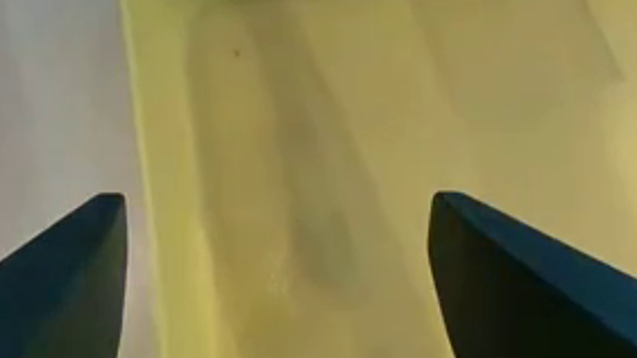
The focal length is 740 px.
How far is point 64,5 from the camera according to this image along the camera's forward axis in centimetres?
24.3

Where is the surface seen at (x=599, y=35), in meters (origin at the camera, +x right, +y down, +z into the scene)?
(0.093, -0.048, 0.255)

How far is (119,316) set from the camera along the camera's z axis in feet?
0.317

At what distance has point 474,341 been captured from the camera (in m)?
0.098

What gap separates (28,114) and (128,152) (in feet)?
0.121

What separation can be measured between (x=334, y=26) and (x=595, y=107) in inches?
3.49

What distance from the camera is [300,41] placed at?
24.7 cm

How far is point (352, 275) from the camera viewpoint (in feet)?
0.785

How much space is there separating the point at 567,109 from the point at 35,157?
0.576 ft

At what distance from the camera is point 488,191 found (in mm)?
246

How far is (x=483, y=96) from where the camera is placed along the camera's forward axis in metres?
0.249

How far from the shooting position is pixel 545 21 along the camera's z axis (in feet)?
0.833

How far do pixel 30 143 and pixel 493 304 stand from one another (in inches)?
7.36

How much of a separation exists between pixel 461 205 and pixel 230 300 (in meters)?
0.143

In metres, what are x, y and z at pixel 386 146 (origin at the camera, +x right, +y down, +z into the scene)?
(0.021, -0.011, 0.245)

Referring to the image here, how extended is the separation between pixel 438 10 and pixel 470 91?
30mm

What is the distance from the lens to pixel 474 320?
3.84 inches

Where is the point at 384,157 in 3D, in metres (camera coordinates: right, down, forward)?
(0.021, -0.007, 0.245)
